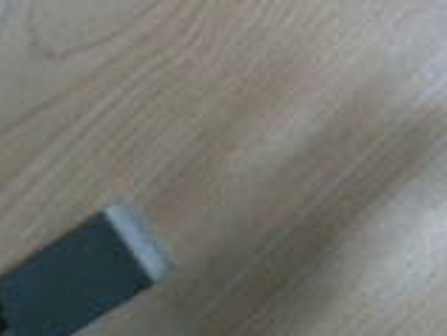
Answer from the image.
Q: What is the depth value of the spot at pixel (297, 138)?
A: The spot at pixel (297, 138) sits about 13.4 cm away.
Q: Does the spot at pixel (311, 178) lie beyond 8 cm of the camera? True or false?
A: true
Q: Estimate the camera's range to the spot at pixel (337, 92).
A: The spot at pixel (337, 92) sits about 13.2 cm away.
